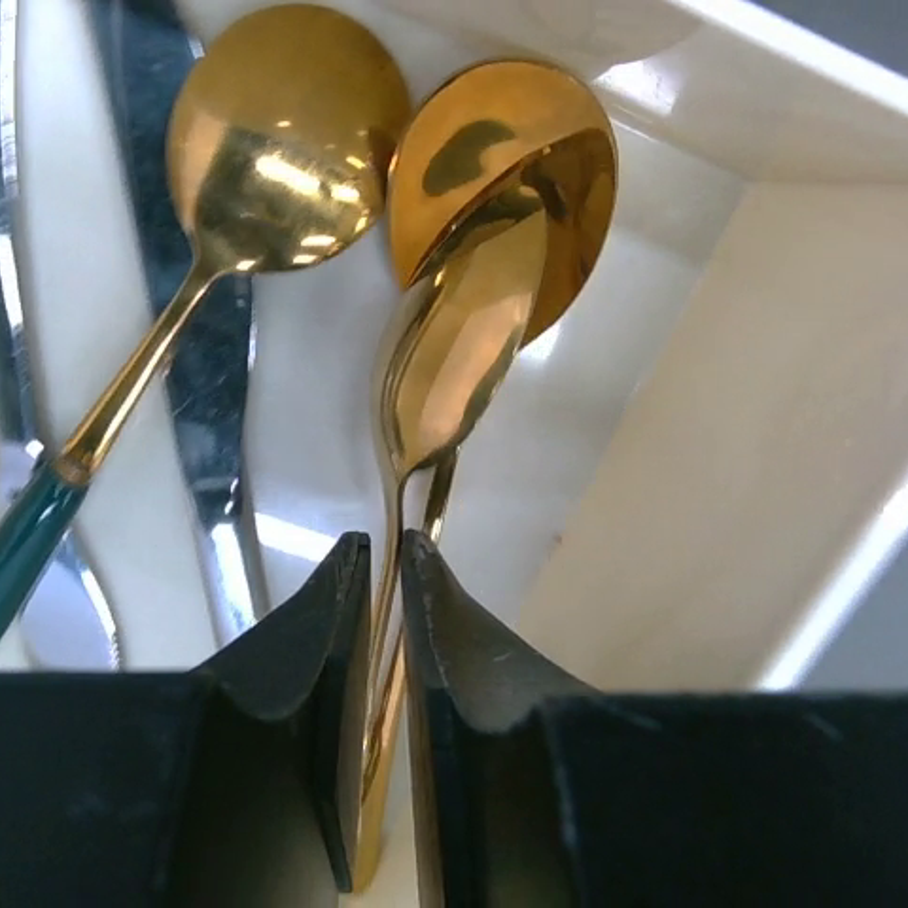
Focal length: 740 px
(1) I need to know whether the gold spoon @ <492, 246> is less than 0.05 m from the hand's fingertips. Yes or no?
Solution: No.
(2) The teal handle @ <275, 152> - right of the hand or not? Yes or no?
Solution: No.
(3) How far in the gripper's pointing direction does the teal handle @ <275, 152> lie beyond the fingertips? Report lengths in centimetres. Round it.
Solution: 4
